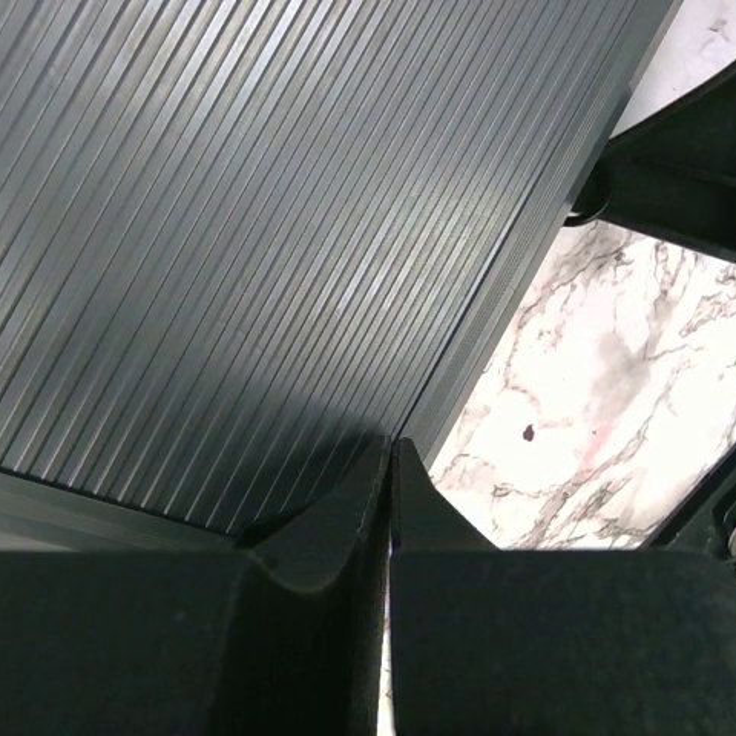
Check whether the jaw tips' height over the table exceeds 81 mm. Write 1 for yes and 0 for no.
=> 1
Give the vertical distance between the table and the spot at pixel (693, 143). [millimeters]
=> ~89 mm
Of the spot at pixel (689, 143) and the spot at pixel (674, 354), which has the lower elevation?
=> The spot at pixel (674, 354)
